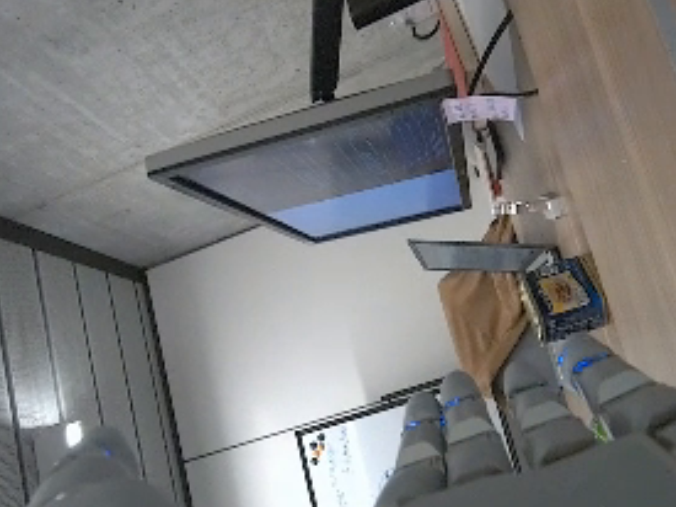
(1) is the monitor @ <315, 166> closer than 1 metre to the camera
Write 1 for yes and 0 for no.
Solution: 1
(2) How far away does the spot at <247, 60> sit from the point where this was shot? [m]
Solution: 1.64
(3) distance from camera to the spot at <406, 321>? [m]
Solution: 2.33
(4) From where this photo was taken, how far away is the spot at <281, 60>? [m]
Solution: 1.68
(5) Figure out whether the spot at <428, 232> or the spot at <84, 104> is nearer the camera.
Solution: spot at <84, 104>
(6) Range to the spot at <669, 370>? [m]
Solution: 0.39
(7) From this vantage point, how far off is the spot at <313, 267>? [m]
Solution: 2.51
